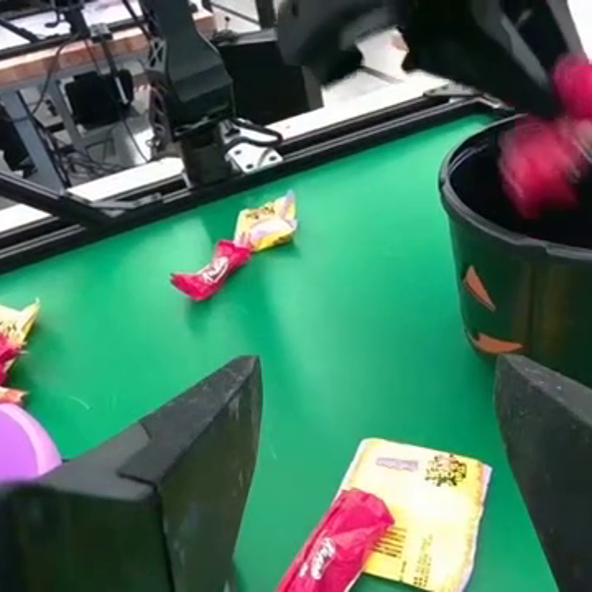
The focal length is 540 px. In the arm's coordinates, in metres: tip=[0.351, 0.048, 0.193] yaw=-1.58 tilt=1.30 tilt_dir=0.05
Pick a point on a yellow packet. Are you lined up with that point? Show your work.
Yellow packet: at (267, 224)
Going straight down, the gripper lands: below the image
Offset right in the image ≈ -0.110 m
Offset up in the image ≈ 0.390 m
Image right, in the arm's axes = (cos(yaw), sin(yaw)) = (cos(-1.58), sin(-1.58)) = (-0.009, -1.000)
Image up, in the arm's axes = (-sin(yaw), cos(yaw)) = (1.000, -0.009)
Move = offset right * image right + offset up * image up = -0.110 * (-0.009, -1.000) + 0.390 * (1.000, -0.009) = (0.391, 0.106) m
Goal = tip + move = (0.351, 0.048) + (0.391, 0.106) = (0.742, 0.154) m
Distance to move = sqrt(0.391^2 + 0.106^2) = 0.405 m
Lined up (within 0.02 m)? 0.405 >= 0.02, so no
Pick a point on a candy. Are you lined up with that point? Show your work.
Candy: at (201, 285)
Going straight down, the gripper lands: below the image
Offset right in the image ≈ -0.163 m
Offset up in the image ≈ 0.307 m
Image right, in the arm's axes = (cos(yaw), sin(yaw)) = (cos(-1.58), sin(-1.58)) = (-0.009, -1.000)
Image up, in the arm's axes = (-sin(yaw), cos(yaw)) = (1.000, -0.009)
Move = offset right * image right + offset up * image up = -0.163 * (-0.009, -1.000) + 0.307 * (1.000, -0.009) = (0.308, 0.160) m
Goal = tip + move = (0.351, 0.048) + (0.308, 0.160) = (0.659, 0.208) m
Distance to move = sqrt(0.308^2 + 0.160^2) = 0.347 m
Lined up (within 0.02 m)? 0.347 >= 0.02, so no
